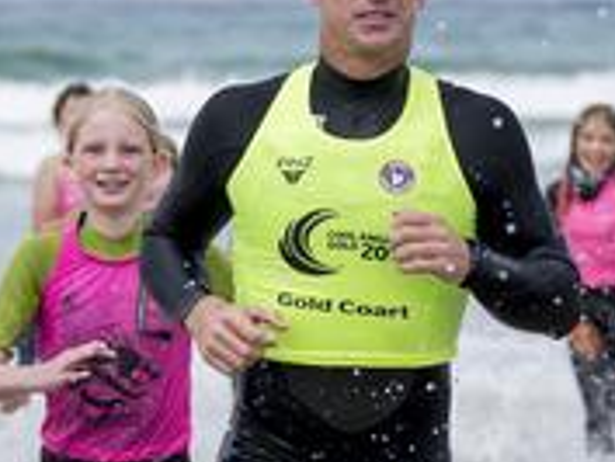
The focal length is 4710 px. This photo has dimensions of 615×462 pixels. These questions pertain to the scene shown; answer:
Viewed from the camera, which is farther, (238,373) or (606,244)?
(606,244)

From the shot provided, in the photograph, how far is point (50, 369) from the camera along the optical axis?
11.3 m

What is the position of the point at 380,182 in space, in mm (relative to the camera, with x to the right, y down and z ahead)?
(144, -96, 9321)

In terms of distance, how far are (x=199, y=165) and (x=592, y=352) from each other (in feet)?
38.3

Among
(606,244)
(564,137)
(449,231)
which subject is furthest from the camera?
(564,137)

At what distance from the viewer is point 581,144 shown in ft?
68.5

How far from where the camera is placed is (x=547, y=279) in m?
9.30

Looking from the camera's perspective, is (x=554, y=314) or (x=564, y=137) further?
(x=564, y=137)

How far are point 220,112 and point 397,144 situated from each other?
445mm

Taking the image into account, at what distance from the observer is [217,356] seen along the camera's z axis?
9343 millimetres

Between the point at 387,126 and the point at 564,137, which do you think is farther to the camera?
the point at 564,137

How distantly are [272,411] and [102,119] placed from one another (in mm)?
2620

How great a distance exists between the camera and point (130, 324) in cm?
1218

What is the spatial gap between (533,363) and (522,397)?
1902 millimetres

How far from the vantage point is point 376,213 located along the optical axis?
30.6 ft

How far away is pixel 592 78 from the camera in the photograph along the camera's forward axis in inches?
3093

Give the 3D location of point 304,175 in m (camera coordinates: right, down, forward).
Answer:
(-0.01, -0.11, 9.38)

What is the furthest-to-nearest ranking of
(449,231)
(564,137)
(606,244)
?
1. (564,137)
2. (606,244)
3. (449,231)

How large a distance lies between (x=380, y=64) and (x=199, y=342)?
2.19 ft

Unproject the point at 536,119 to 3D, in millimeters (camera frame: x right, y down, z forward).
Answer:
(3368, -1633, 69257)

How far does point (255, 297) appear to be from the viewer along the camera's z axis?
378 inches

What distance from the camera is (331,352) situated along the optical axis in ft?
31.1

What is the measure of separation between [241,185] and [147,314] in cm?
263
